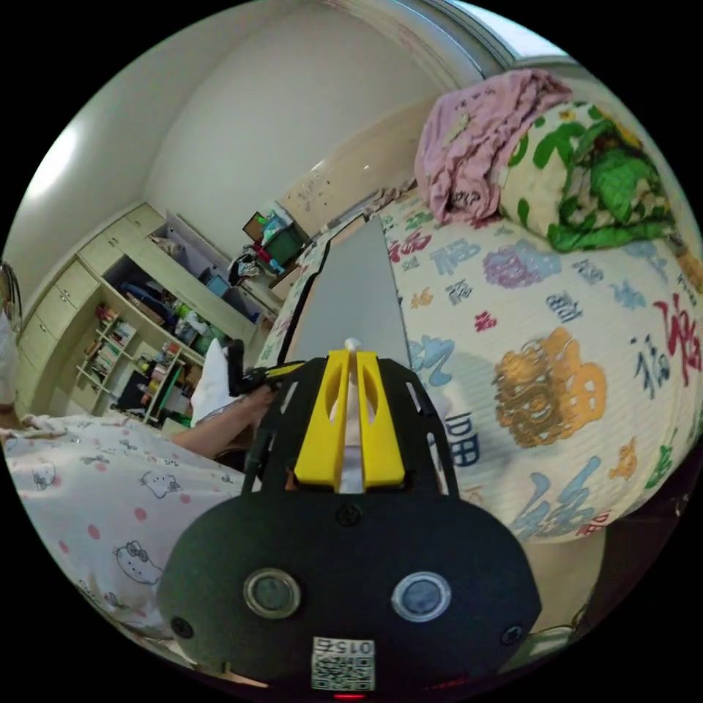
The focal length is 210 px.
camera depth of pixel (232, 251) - 2.96 m
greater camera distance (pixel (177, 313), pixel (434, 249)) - pixel (177, 313)
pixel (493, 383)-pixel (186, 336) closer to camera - pixel (493, 383)
